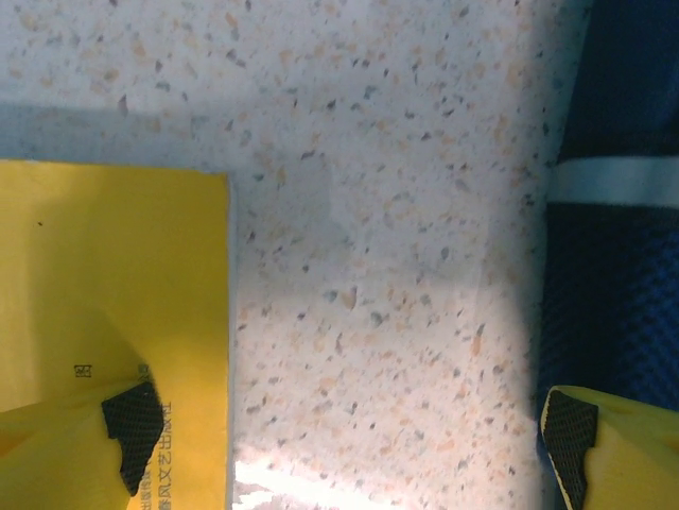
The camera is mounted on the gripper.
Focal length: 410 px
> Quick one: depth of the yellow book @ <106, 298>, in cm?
8.7 centimetres
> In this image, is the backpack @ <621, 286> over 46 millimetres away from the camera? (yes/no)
Yes
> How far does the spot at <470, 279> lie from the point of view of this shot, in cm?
11.7 centimetres
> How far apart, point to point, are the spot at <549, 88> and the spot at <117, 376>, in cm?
13.2 centimetres
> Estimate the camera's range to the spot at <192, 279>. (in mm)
89 millimetres
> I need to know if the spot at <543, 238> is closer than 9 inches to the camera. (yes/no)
Yes
